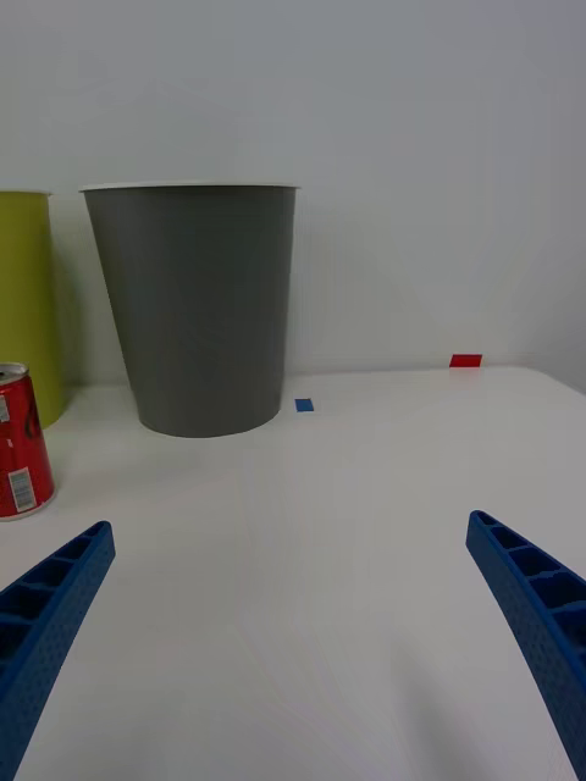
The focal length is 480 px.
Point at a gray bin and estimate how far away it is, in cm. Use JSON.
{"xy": [195, 317], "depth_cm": 41.6}
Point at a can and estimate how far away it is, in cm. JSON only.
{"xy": [18, 438], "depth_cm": 33.0}
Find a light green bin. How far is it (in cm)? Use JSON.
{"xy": [23, 304], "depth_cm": 44.1}
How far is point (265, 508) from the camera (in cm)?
35.8
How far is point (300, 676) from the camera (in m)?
0.228
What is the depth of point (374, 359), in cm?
64.7
